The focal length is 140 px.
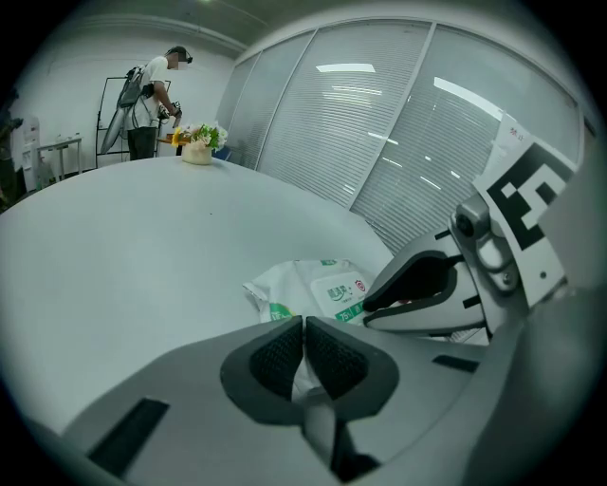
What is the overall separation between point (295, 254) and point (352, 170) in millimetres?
938

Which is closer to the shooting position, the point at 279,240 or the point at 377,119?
the point at 279,240

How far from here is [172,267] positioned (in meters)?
0.117

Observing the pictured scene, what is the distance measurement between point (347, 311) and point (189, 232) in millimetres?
221

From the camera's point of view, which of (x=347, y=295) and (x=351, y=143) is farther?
(x=351, y=143)

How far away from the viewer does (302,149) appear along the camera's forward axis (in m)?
1.148

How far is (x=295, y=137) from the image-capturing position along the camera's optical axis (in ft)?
3.841

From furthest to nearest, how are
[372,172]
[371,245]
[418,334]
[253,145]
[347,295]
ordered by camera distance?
1. [253,145]
2. [372,172]
3. [371,245]
4. [347,295]
5. [418,334]

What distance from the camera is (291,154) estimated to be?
1231 mm

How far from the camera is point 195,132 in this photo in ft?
1.279

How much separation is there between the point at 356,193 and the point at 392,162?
1.000ft

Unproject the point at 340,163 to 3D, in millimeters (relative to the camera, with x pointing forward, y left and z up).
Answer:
(956, -267, 579)

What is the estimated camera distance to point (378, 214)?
85.4 centimetres

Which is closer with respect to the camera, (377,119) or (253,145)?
(377,119)

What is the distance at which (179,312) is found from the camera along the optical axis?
0.089 m

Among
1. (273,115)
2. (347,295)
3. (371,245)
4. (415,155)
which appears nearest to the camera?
(347,295)

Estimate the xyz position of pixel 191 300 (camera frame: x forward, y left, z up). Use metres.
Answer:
(0.102, 0.100, -0.051)

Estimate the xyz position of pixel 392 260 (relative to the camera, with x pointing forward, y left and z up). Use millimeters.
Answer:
(139, -94, -19)

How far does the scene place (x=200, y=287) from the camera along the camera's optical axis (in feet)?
0.383

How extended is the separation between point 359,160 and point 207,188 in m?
0.937

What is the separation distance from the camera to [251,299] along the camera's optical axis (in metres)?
0.131

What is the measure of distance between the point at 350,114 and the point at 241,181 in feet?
3.279

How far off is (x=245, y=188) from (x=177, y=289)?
0.365 metres
